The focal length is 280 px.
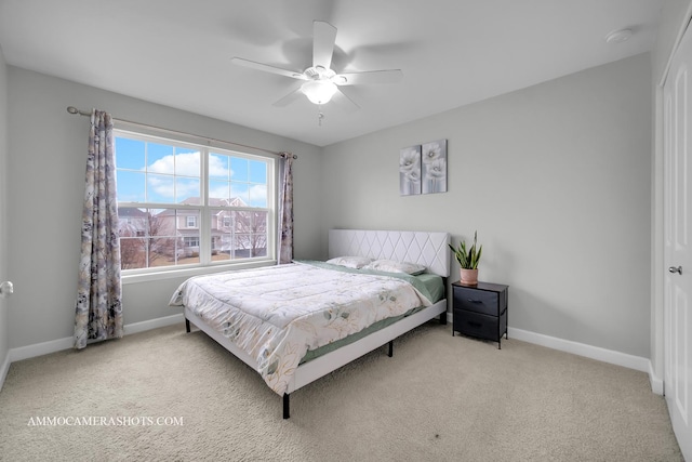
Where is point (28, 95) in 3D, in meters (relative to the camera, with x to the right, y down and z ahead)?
(-2.85, -1.21, 2.50)

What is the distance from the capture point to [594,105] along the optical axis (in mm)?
2443

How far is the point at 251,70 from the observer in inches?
98.6

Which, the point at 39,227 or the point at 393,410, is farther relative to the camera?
the point at 39,227

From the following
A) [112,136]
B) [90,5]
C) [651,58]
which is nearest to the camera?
[90,5]

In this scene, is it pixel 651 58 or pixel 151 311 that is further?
pixel 151 311

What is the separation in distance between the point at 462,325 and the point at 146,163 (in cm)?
399

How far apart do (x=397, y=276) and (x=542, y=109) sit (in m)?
2.20

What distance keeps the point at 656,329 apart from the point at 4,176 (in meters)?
5.19

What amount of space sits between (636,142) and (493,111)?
1.21m

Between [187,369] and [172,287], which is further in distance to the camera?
[172,287]

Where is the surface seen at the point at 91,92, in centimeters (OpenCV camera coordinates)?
(-256, -139, 279)

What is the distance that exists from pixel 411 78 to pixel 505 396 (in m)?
2.72

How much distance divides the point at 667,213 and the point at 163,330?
4.45m

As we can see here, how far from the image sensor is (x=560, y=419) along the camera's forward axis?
171 cm

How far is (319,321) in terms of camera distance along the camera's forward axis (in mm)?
1890

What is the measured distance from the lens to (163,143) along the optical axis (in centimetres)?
336

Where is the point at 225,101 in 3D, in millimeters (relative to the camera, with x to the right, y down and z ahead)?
(-1351, -1454, 3113)

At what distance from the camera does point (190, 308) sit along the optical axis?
276 cm

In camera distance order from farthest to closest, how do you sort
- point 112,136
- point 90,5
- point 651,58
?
point 112,136 → point 651,58 → point 90,5

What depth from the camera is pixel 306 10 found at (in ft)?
5.88

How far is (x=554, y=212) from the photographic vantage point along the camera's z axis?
267 centimetres

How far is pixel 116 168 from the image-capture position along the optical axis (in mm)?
2990
